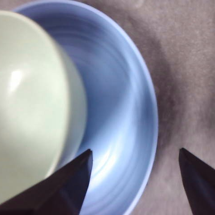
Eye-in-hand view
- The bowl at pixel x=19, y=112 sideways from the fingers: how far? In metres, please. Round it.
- 0.11m to the left
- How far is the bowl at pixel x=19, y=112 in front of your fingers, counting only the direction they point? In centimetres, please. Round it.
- 8cm
